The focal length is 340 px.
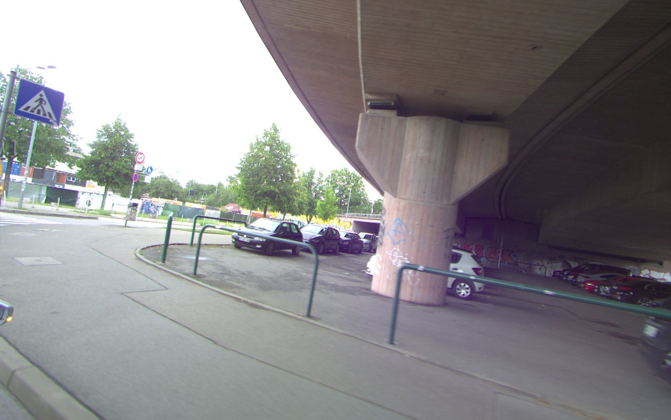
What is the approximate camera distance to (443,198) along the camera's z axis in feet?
28.0

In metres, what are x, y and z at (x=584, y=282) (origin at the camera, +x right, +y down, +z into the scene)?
(16.06, 3.97, 22.37)

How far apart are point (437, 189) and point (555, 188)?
18.9m

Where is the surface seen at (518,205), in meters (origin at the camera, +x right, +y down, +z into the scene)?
(16.49, -1.18, 31.43)

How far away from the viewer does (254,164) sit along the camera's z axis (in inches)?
1142

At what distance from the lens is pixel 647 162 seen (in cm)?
1418

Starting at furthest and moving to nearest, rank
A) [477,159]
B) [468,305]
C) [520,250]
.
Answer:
[520,250]
[468,305]
[477,159]

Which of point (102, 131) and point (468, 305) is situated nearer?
point (468, 305)

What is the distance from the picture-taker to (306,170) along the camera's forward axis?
70.9m

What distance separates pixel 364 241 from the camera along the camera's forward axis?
27.9 m

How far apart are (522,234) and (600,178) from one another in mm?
23075

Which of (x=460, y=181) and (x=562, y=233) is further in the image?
(x=562, y=233)

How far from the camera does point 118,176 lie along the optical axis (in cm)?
3597

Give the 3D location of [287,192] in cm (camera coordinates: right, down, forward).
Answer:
(-413, -216, 2848)

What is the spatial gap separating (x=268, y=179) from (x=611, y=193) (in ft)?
71.6

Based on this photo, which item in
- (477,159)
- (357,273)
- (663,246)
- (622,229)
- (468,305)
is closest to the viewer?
(477,159)

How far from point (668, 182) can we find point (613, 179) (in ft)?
12.7

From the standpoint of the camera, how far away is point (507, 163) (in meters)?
8.50

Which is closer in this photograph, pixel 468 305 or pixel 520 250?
pixel 468 305

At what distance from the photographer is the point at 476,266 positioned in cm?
1111

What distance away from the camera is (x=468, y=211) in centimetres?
3809

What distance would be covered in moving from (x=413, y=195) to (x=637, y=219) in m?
16.8

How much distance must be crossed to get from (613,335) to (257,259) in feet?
33.6
